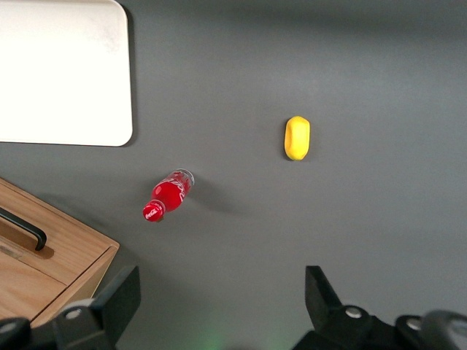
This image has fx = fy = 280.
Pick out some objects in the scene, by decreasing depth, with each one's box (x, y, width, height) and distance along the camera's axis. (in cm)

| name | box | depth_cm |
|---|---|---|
| white tray | [0, 0, 132, 146] | 53.9 |
| yellow plastic object | [285, 116, 26, 44] | 51.2 |
| red soda bottle | [142, 169, 52, 53] | 45.9 |
| wooden drawer cabinet | [0, 179, 119, 147] | 42.7 |

